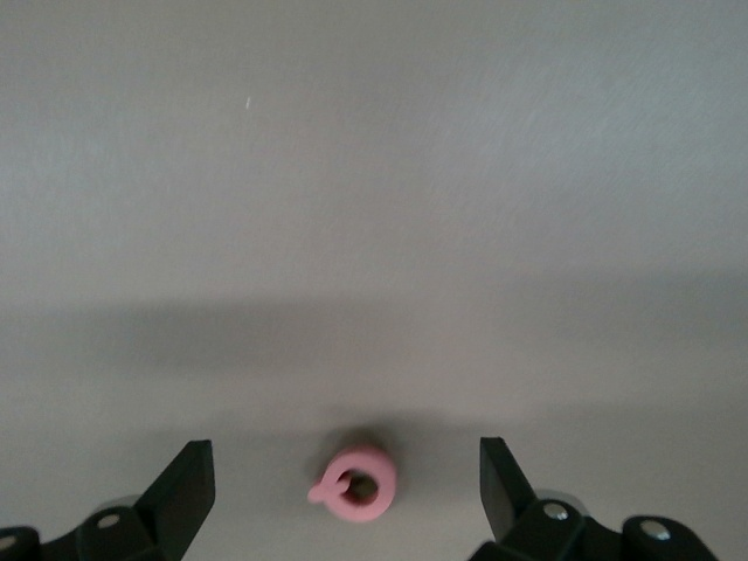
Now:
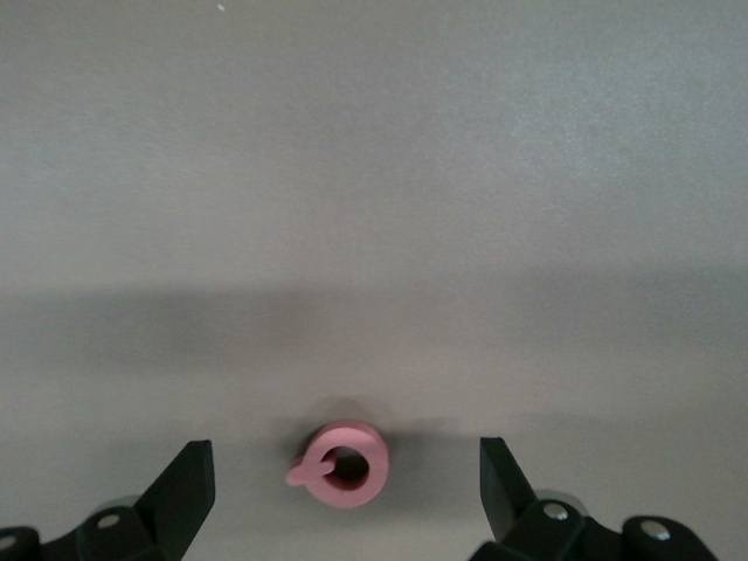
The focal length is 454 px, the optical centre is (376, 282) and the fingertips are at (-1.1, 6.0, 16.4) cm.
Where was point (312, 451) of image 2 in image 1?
[329, 472]
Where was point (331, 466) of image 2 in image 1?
[347, 485]
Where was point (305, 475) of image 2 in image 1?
[324, 492]
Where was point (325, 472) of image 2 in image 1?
[341, 491]
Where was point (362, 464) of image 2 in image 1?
[374, 482]
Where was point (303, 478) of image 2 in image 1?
[322, 495]
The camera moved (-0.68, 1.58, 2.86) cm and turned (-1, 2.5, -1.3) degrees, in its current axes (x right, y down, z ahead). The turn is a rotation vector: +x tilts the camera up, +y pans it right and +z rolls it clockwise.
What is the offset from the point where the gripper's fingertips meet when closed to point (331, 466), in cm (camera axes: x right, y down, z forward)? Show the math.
Match in image 1: (347, 485)
Lens distortion: small
Without the rotation = (347, 485) rotated by (1, -2.5, 1.3) degrees = (323, 475)
Parallax in y = 475 - 466 = 9 px, too small to triangulate
Estimated depth: about 17.3 cm
Right of the camera = (x - centre x) * depth / focal length = (331 - 376) * 17.3 / 454 = -1.7 cm
Down from the camera = (y - centre y) * depth / focal length = (466 - 282) * 17.3 / 454 = 7.0 cm
Offset = (right, down, depth) - fingertips = (-1.7, 7.0, 17.3) - (-1.1, 6.0, 16.4) = (-0.6, 1.0, 0.9) cm
Between the fingers? maybe
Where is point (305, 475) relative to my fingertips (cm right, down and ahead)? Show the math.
Match in image 1: (324, 492)
Lens distortion: small
Without the rotation = (324, 492) rotated by (1, -2.5, 1.3) degrees = (300, 482)
Parallax in y = 482 - 475 = 7 px, too small to triangulate
Estimated depth: about 17.3 cm
Right of the camera = (x - centre x) * depth / focal length = (305 - 376) * 17.3 / 454 = -2.7 cm
Down from the camera = (y - centre y) * depth / focal length = (475 - 282) * 17.3 / 454 = 7.4 cm
Offset = (right, down, depth) - fingertips = (-2.7, 7.4, 17.3) - (-1.1, 6.0, 16.4) = (-1.6, 1.4, 0.9) cm
Between the fingers? maybe
